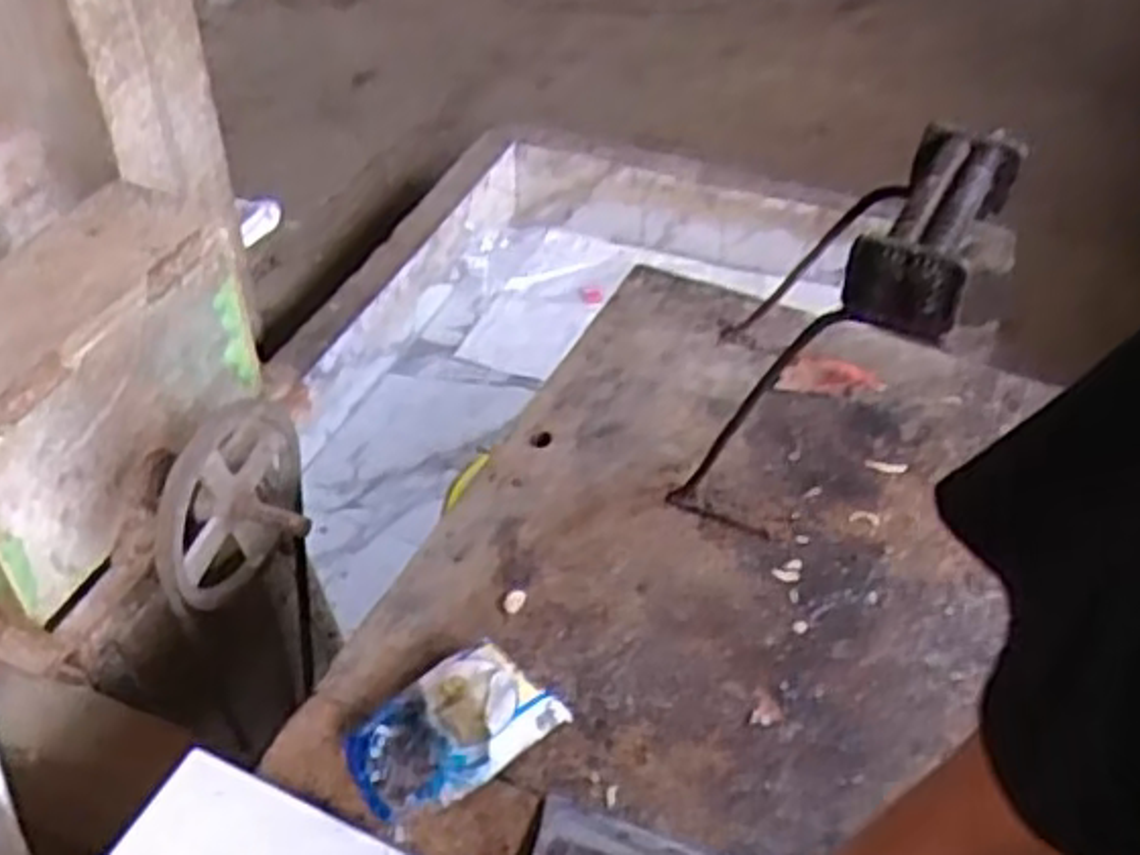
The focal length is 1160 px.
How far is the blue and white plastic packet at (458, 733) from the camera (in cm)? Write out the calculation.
Endpoints: (362, 801), (528, 678)
Physical size ~ 13.1 cm
Size in pixels = sqrt((528 - 362)**2 + (801 - 678)**2) = 207 px
Distance = focal length * physical size / size in pixels = 1160 * 13.1 / 207 = 73.4 cm
